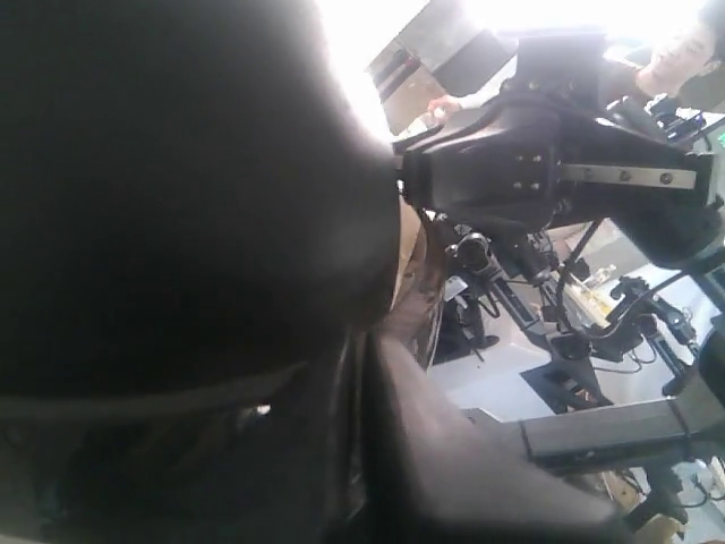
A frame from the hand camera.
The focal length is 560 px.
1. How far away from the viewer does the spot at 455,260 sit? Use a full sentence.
The spot at 455,260 is at a depth of 119.1 cm.
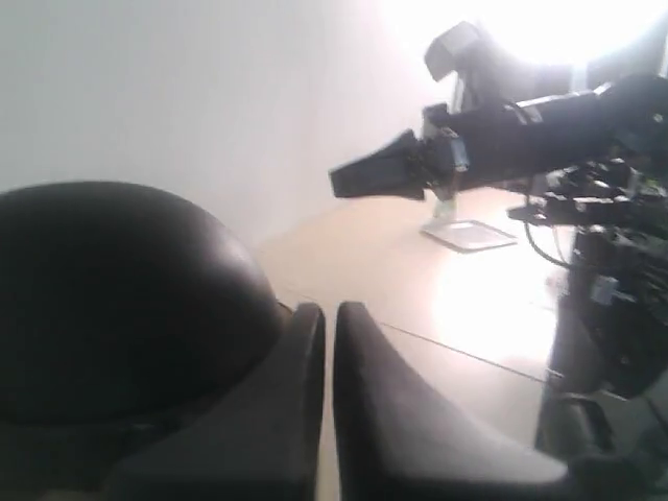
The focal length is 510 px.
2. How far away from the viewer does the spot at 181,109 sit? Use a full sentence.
The spot at 181,109 is at a depth of 88.8 cm.
